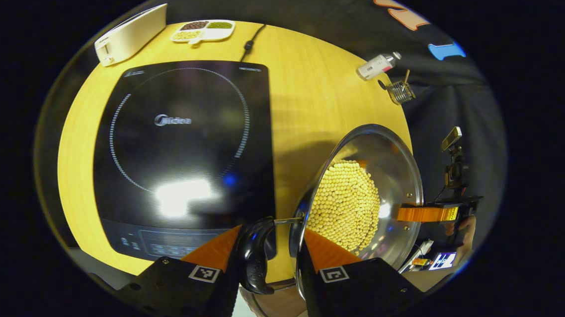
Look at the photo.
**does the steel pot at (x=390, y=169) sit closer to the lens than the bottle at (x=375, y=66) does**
Yes.

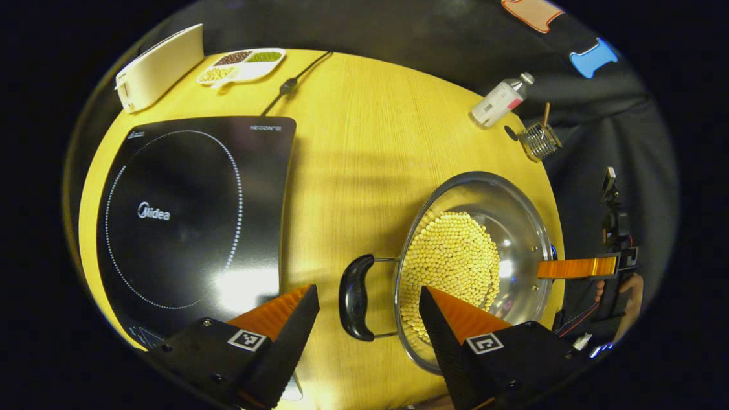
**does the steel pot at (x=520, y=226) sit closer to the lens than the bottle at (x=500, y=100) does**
Yes.

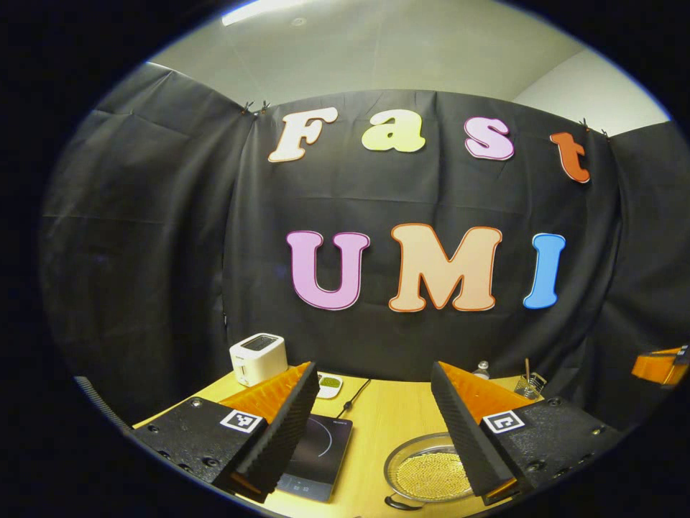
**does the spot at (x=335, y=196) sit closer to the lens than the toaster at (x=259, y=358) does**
No.

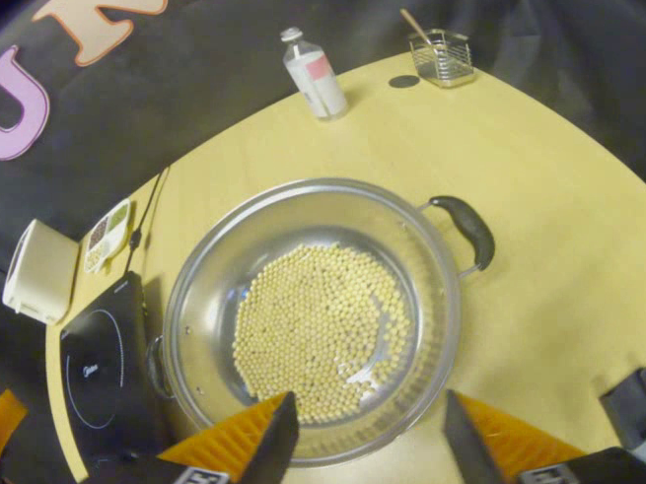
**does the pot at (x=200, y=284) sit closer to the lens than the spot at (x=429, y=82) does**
Yes.

